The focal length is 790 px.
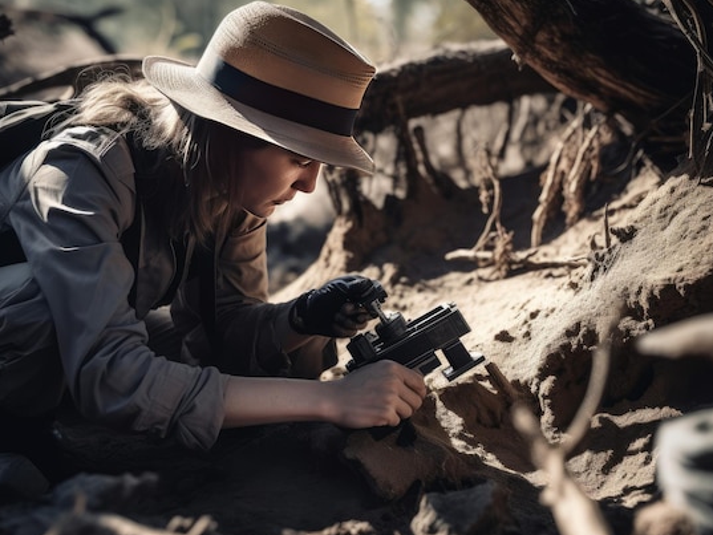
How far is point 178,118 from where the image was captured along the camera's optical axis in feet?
8.31

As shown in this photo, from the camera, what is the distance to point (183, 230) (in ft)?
8.77

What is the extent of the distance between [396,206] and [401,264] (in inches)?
17.5

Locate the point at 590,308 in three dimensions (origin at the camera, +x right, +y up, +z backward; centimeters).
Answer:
(86, -15, -292)

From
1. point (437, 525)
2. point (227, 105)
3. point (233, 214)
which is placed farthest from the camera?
point (233, 214)

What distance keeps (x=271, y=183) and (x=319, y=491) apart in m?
1.00

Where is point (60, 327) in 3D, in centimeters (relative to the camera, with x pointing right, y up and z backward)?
(-85, -17, -225)

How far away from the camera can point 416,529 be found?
211 cm

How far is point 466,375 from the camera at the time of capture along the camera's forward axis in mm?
3092

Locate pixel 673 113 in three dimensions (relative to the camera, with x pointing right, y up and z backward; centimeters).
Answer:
(140, 68, -349)

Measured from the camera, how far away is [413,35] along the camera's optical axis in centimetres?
1293

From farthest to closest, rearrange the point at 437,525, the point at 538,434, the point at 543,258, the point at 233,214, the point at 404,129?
the point at 404,129, the point at 543,258, the point at 233,214, the point at 437,525, the point at 538,434

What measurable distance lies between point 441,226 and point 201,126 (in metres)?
2.44

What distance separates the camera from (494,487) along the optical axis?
6.86 ft

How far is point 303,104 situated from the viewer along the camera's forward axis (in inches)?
97.7

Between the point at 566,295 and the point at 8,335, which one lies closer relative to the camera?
the point at 8,335

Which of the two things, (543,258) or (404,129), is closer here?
(543,258)

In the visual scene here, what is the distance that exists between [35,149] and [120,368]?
84cm

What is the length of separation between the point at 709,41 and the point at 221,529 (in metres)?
2.78

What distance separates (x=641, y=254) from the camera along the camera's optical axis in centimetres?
289

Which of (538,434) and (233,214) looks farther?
(233,214)

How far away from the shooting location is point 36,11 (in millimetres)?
7179

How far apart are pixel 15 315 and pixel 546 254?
2616 mm
